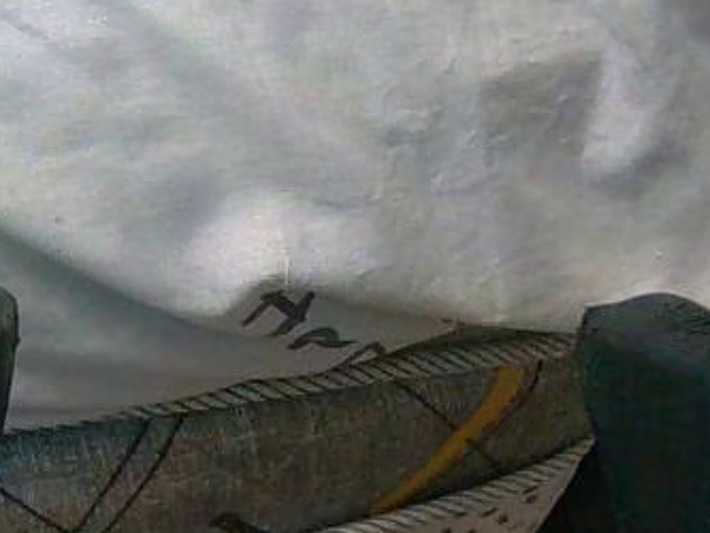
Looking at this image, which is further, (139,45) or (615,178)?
(615,178)

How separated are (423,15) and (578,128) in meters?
0.048

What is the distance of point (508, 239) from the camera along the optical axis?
0.704 ft

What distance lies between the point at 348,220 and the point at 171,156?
43 mm

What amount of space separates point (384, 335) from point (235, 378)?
0.142 ft

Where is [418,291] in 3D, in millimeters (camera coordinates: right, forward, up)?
(15, 209, -6)

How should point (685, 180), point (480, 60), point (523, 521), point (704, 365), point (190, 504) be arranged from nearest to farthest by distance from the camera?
1. point (704, 365)
2. point (480, 60)
3. point (685, 180)
4. point (190, 504)
5. point (523, 521)

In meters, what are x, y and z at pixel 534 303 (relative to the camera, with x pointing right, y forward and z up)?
(0.043, 0.222, -0.009)

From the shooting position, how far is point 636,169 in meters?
0.224

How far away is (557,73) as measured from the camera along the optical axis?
210mm

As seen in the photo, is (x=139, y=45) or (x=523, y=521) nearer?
(x=139, y=45)

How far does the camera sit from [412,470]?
31.4 centimetres

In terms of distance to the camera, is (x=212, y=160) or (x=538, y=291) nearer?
(x=212, y=160)

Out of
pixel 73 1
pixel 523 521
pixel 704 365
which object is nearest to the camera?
pixel 704 365

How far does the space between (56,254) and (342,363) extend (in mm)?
95

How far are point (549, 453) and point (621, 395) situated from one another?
0.896ft

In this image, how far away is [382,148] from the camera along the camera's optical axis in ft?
0.652

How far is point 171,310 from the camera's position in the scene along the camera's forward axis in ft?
0.647

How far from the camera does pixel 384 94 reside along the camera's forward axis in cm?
19.7

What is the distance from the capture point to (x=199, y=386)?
0.238m

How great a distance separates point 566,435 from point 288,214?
20.6 centimetres

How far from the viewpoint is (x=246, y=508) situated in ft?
0.925

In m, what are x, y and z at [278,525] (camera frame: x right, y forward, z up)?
(-0.026, 0.295, -0.089)
